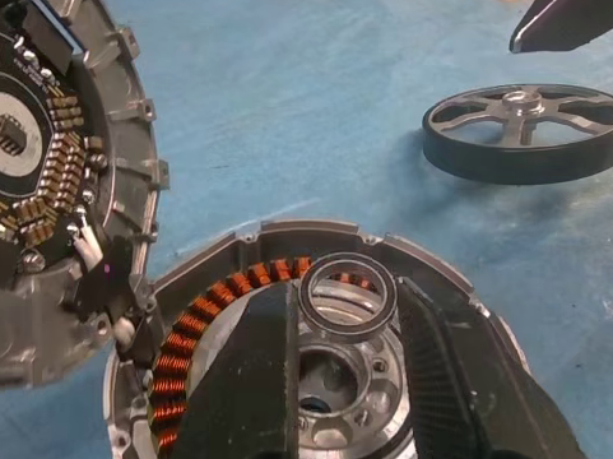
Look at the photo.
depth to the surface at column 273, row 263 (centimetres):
14.3
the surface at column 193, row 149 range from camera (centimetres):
22.3
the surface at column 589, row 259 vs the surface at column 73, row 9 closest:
surface at column 73, row 9
